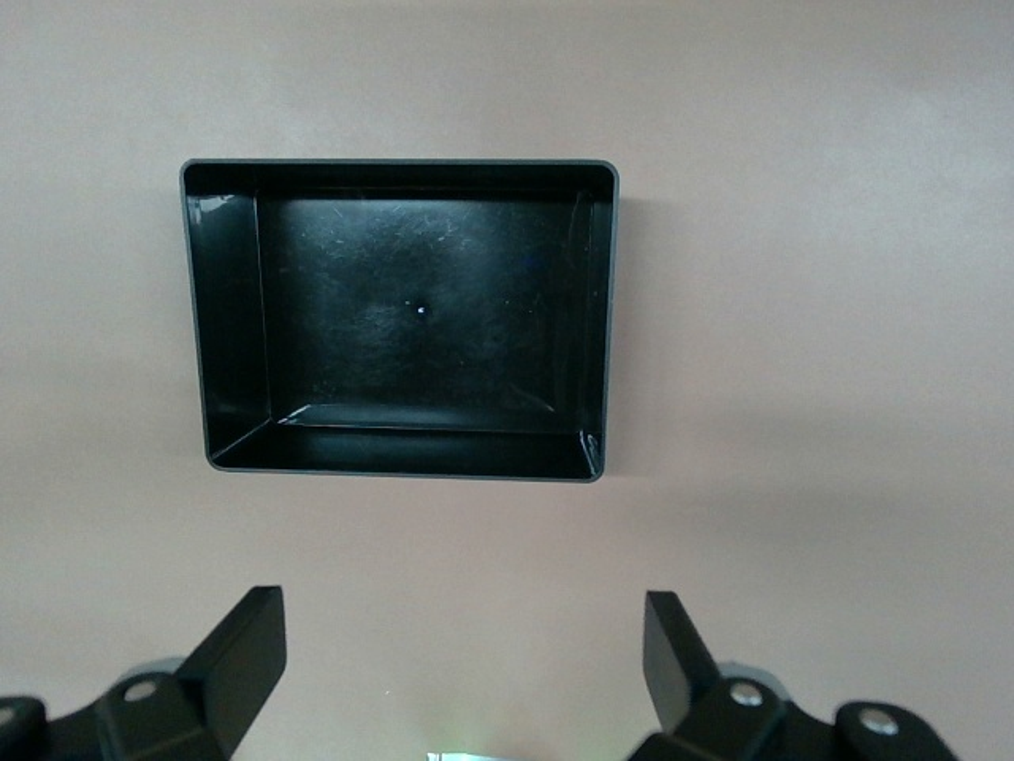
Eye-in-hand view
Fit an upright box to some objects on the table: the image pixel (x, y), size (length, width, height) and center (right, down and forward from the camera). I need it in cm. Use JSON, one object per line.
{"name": "black plastic tray", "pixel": [385, 317], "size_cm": [32.7, 24.7, 8.2], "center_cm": [-8.1, -5.2, 52.0]}

